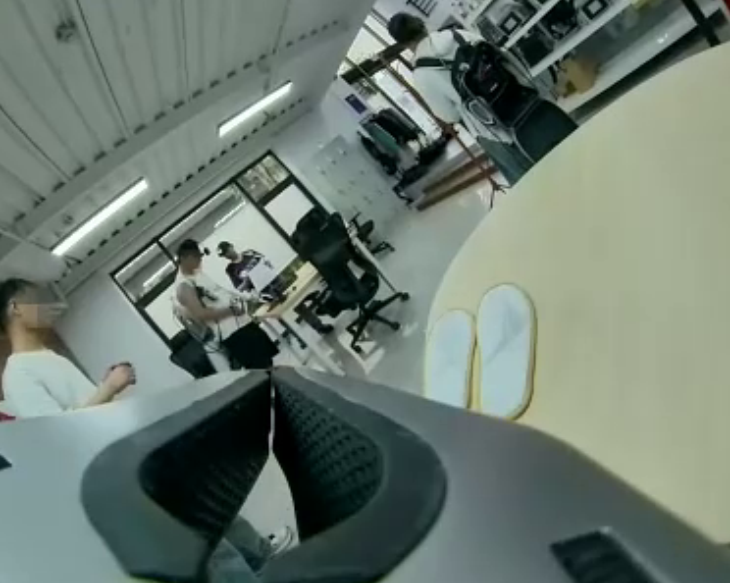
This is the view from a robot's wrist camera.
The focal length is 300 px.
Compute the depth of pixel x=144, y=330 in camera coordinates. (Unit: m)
Roughly 3.64 m.
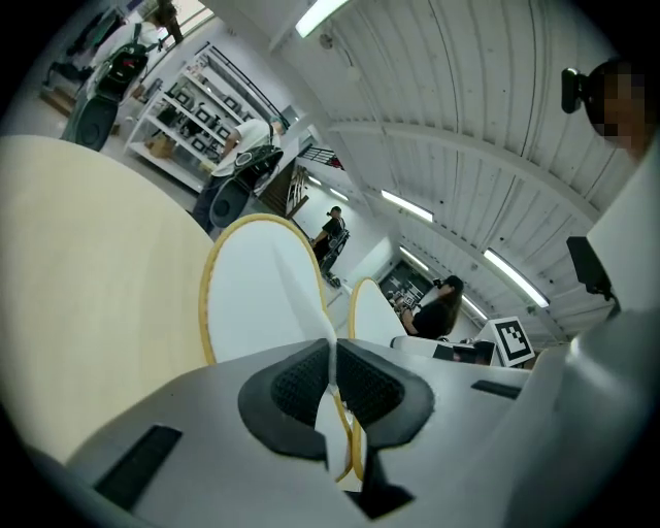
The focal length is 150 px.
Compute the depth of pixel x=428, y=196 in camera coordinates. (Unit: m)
Roughly 2.60 m.
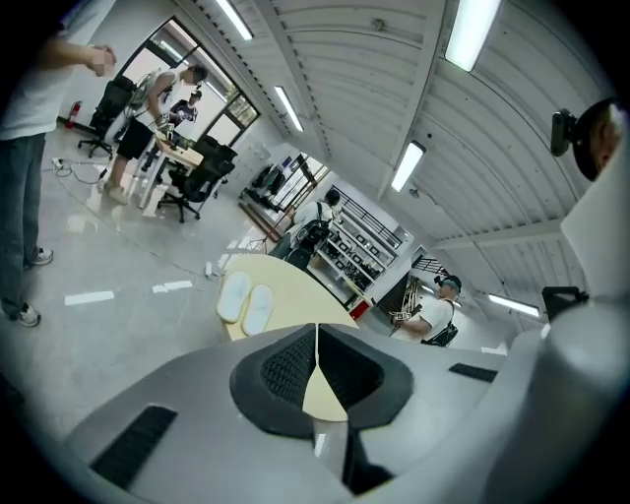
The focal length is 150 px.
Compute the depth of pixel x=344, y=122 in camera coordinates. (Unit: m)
Roughly 2.31 m.
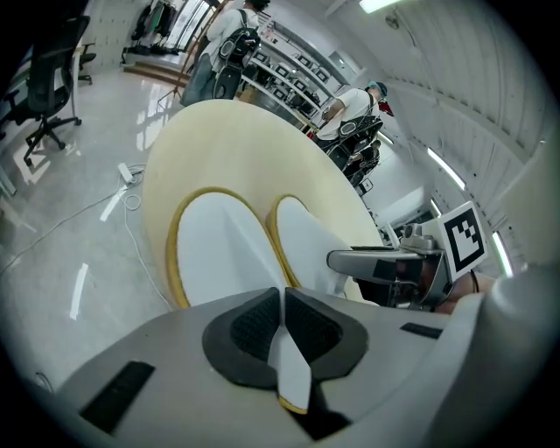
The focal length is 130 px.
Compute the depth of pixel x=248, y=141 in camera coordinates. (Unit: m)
Roughly 0.27 m.
